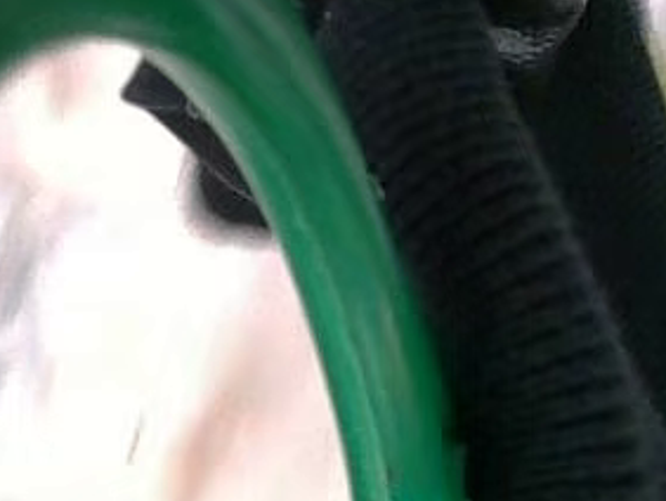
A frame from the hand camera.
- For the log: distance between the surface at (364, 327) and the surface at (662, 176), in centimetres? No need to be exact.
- That's roughly 5 centimetres.
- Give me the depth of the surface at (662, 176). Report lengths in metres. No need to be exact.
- Depth: 0.10 metres.
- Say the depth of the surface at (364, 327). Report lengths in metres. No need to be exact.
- Somewhere near 0.06 metres.
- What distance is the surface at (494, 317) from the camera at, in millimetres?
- Around 68 millimetres.
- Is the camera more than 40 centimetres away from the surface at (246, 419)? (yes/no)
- Yes.
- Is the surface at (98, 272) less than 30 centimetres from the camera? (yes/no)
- No.
